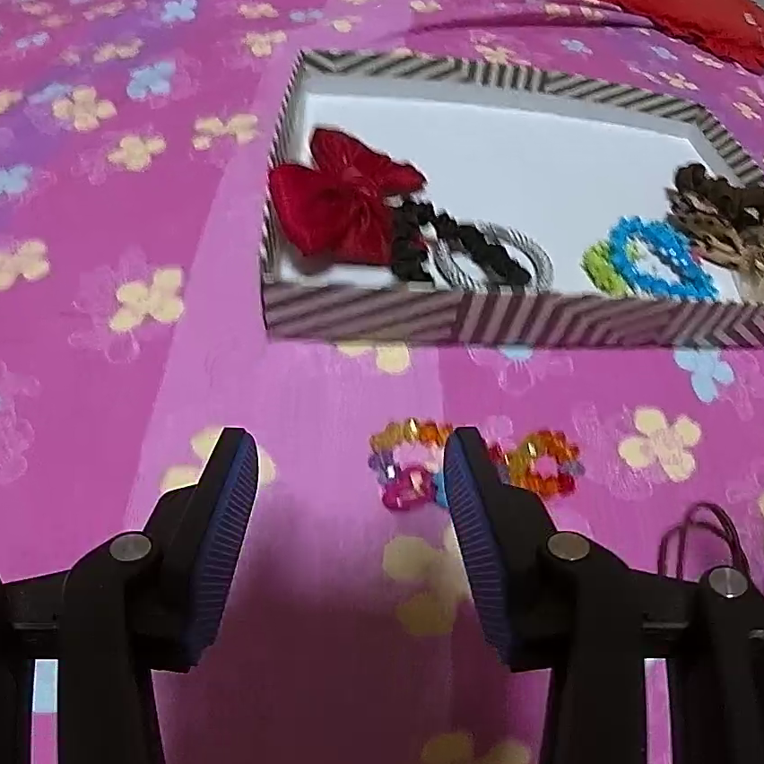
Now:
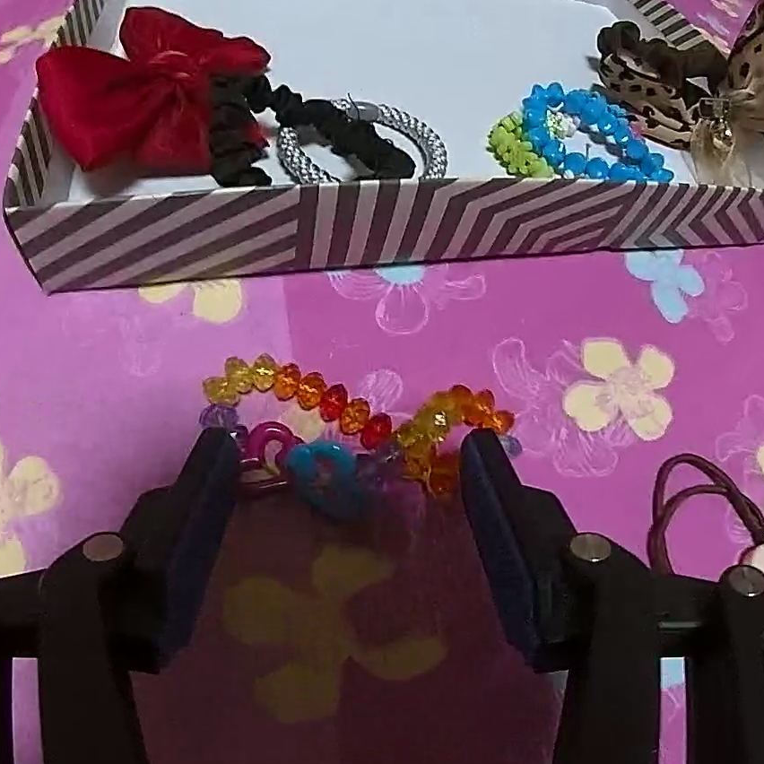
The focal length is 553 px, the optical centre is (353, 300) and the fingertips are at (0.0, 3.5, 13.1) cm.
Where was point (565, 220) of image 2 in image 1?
[631, 323]
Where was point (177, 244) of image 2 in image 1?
[371, 318]
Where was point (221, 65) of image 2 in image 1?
[393, 187]
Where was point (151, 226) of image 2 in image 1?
[355, 304]
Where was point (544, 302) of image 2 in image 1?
[613, 380]
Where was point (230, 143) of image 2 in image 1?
[407, 251]
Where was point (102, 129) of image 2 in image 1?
[317, 230]
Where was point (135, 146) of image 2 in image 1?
[336, 242]
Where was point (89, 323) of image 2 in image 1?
[301, 363]
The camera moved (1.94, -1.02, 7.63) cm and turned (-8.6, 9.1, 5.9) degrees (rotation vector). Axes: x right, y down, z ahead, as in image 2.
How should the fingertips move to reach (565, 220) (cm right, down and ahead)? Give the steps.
In image 1: (631, 323)
Lens distortion: too large to triangulate
Estimated depth ≈ 16.0 cm
Right of the camera ≈ 6.5 cm
Down from the camera ≈ -2.5 cm
From the fingertips = (right, down, depth) − fingertips = (6.5, -2.5, 16.0) − (0.0, 3.5, 13.1) = (6.5, -6.0, 2.9) cm
Between the fingers? no
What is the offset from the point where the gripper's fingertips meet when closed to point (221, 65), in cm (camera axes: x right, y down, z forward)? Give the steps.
In image 1: (393, 187)
Lens distortion: too large to triangulate
Estimated depth ≈ 19.9 cm
Right of the camera ≈ -5.2 cm
Down from the camera ≈ -9.2 cm
From the fingertips = (right, down, depth) − fingertips = (-5.2, -9.2, 19.9) − (0.0, 3.5, 13.1) = (-5.2, -12.7, 6.8) cm
Between the fingers? no
